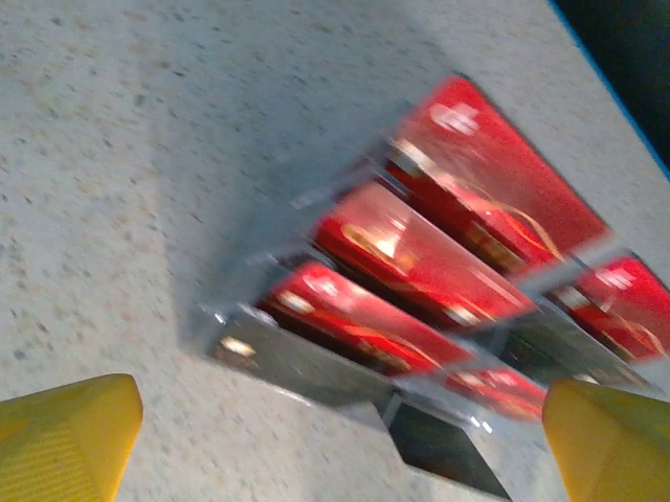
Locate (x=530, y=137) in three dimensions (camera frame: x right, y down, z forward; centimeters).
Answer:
(14.2, -8.2, 29.5)

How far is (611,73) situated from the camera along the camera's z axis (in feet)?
1.181

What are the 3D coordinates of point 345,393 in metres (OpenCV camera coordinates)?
(0.005, 0.066, 0.188)

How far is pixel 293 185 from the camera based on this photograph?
0.205 meters

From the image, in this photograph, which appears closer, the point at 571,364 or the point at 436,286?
the point at 436,286

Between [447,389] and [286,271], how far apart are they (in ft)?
0.431

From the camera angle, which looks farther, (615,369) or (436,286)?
(615,369)

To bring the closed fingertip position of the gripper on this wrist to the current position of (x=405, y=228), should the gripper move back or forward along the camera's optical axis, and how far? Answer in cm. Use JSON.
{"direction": "forward", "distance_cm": 3.6}

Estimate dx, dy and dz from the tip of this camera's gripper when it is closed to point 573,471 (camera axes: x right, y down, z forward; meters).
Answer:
(0.048, 0.012, -0.010)

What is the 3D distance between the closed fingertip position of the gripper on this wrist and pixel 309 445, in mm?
138

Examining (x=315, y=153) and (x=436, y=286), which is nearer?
(x=436, y=286)

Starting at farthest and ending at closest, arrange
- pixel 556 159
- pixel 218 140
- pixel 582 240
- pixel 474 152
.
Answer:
pixel 556 159
pixel 218 140
pixel 582 240
pixel 474 152

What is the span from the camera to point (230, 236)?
19.0 centimetres

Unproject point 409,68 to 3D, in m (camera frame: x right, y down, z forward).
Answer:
(0.044, -0.108, 0.240)

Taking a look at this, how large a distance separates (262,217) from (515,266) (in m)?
0.114

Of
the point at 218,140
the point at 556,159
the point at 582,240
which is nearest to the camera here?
the point at 582,240

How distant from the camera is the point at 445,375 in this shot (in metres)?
0.204

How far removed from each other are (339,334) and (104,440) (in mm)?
99

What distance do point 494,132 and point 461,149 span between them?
1.0 centimetres

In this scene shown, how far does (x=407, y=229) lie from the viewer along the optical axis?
129mm

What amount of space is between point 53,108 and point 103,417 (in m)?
0.132

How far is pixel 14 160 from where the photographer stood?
150 mm

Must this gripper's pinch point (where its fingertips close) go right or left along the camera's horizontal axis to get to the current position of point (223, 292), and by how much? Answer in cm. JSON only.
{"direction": "left", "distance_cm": 5.3}

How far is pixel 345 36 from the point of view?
21.9cm

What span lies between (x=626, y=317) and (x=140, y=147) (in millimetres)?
221

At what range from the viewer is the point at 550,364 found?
0.188 meters

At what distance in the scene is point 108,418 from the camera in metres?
0.081
